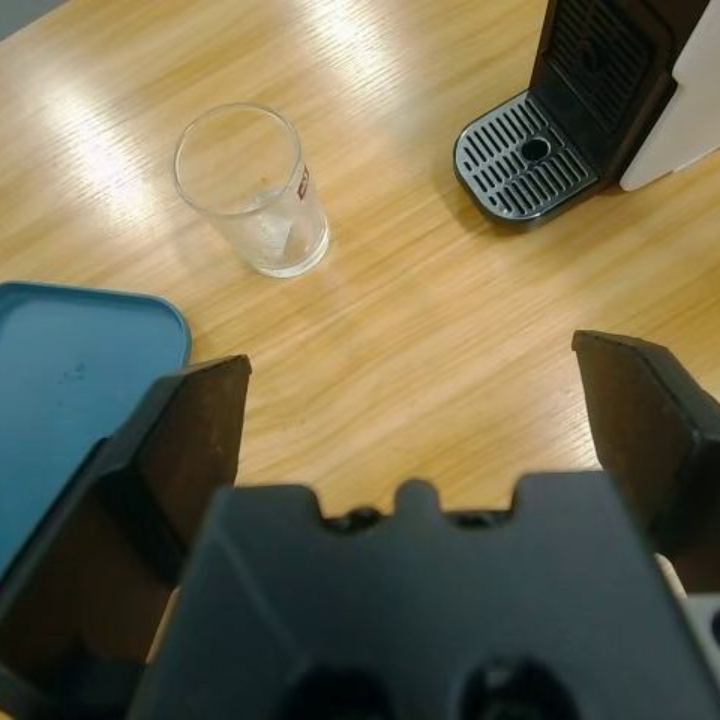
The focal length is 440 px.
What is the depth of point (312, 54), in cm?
35.1
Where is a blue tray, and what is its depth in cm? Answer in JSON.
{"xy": [53, 363], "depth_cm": 31.4}
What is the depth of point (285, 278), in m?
0.318
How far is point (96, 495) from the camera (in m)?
0.070
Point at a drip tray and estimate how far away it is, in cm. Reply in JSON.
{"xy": [519, 165], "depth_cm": 29.9}
